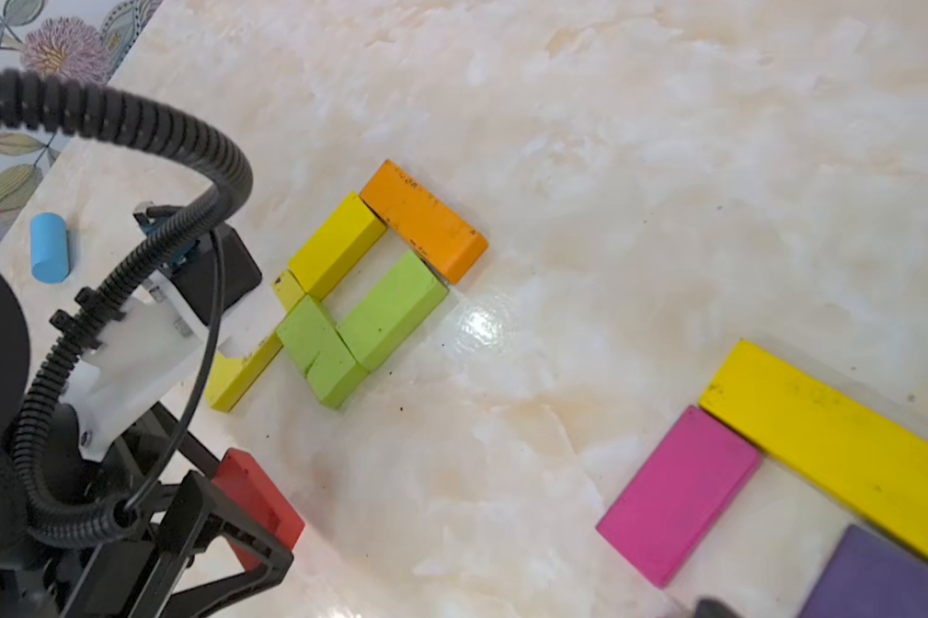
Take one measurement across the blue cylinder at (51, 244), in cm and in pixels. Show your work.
Physical span ≈ 6.6 cm
Edge pixels: (51, 213), (51, 283)
Apparent span = 283 − 213 = 70 px
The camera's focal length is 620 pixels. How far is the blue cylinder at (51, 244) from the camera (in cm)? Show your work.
Depth = focal length × physical span ÷ apparent span = 620 × 6.6 ÷ 70 = 58.5 cm
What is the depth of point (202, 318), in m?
0.22
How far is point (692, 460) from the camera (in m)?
0.24
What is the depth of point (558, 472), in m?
0.28
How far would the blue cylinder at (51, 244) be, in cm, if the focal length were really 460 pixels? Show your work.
Depth = focal length × physical span ÷ apparent span = 460 × 6.6 ÷ 70 = 43.4 cm
